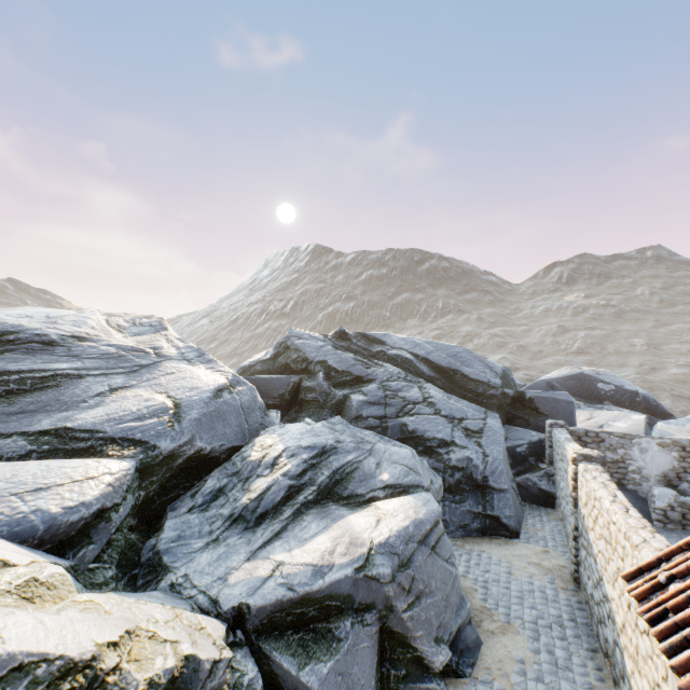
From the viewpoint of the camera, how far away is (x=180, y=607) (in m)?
5.03

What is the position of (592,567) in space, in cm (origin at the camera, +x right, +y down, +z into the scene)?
(510, 459, 711)

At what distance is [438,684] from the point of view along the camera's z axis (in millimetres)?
5559

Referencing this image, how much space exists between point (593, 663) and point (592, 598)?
1224mm

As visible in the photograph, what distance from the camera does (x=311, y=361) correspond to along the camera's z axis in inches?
637

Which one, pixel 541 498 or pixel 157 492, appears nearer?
pixel 157 492

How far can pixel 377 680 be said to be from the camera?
524 centimetres

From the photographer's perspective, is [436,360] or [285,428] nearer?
[285,428]

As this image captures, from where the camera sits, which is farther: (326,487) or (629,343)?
(629,343)

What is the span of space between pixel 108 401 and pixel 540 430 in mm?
17039

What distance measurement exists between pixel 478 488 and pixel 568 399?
8270mm

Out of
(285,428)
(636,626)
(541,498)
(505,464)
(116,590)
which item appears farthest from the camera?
(541,498)

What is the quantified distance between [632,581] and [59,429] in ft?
32.2

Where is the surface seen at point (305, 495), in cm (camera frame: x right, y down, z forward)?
(-89, 340, 780)

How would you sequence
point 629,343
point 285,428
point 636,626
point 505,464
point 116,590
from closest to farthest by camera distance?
point 636,626
point 116,590
point 285,428
point 505,464
point 629,343

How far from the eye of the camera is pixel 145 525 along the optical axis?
761 centimetres

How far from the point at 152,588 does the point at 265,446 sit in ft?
12.9

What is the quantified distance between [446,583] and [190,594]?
4.57 meters

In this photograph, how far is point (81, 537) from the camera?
5250mm

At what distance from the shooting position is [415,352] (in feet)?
59.3

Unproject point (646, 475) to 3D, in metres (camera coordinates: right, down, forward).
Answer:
(11.25, 4.89, 12.88)

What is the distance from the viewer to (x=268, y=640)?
16.9 feet

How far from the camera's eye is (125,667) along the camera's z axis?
3074mm
